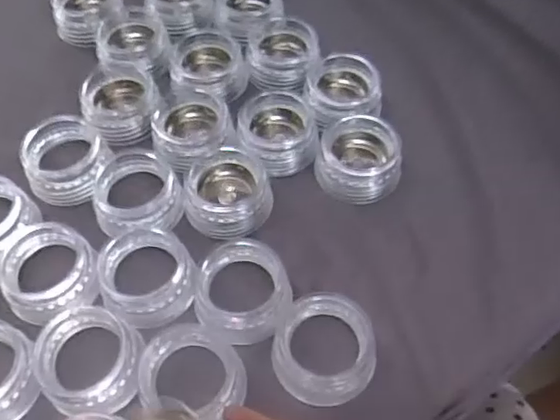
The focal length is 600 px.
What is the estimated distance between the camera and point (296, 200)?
45.2cm

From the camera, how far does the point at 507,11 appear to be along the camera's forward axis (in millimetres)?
552

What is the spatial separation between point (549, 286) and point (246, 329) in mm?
214

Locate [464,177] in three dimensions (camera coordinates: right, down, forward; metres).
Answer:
(0.140, -0.024, 0.455)

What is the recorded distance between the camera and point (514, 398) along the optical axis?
0.60m

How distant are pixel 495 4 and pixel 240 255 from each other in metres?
0.35

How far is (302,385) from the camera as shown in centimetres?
36.4

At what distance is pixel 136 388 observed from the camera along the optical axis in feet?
1.18

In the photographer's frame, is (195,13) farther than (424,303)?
Yes

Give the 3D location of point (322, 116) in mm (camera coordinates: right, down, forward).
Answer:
(33, -73, 468)

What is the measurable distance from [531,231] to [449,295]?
82mm

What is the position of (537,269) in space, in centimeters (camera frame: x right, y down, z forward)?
(18.1, 4.2, 42.1)

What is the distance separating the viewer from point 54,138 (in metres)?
0.46

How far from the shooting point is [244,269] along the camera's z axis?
413 millimetres

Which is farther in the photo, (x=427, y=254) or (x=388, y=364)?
(x=427, y=254)

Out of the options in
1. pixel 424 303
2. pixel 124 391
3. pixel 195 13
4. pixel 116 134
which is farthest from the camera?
pixel 195 13

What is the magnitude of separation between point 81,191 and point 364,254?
21.2 cm

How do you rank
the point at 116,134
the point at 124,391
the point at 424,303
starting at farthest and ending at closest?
the point at 116,134 → the point at 424,303 → the point at 124,391

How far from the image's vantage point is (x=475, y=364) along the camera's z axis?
38.6cm

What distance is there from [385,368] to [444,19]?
33.1cm

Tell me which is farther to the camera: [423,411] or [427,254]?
[427,254]

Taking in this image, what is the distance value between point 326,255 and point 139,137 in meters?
0.18

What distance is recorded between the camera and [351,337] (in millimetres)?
379
